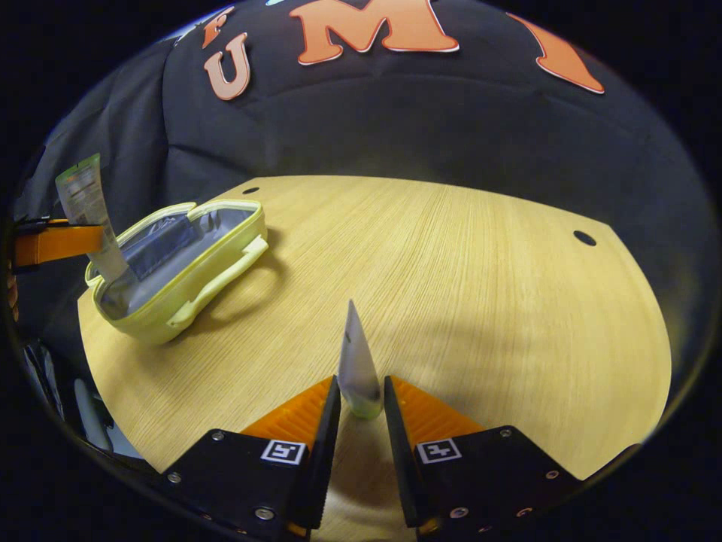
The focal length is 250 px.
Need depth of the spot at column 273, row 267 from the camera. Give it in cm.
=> Somewhere near 31 cm.
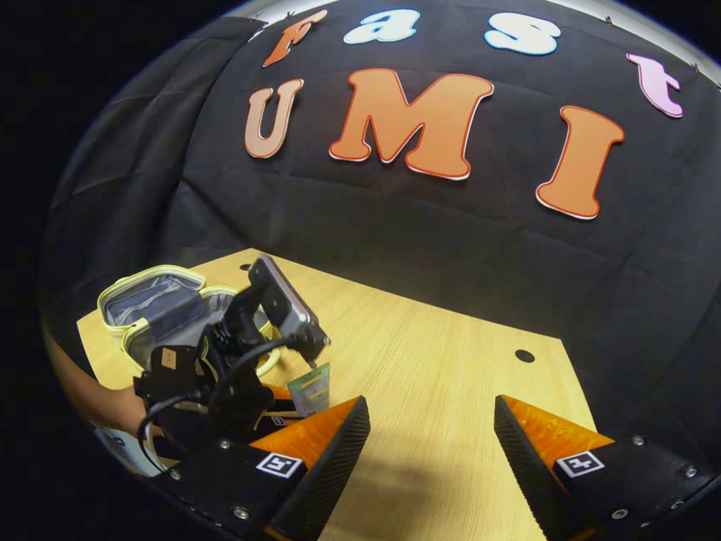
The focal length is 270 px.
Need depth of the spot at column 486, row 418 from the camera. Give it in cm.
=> Somewhere near 33 cm.
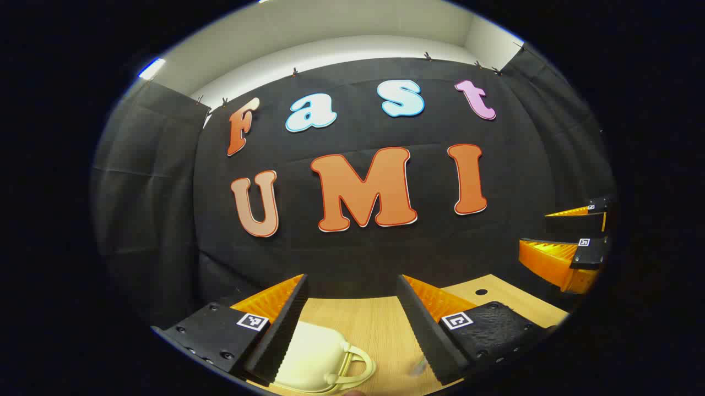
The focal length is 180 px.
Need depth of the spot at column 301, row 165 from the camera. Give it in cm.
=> Somewhere near 63 cm.
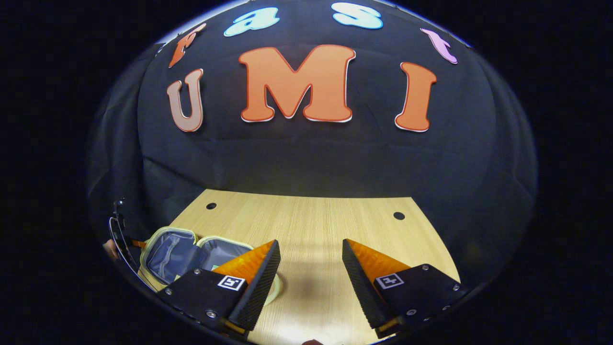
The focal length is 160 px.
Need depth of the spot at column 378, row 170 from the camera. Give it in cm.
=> Somewhere near 54 cm.
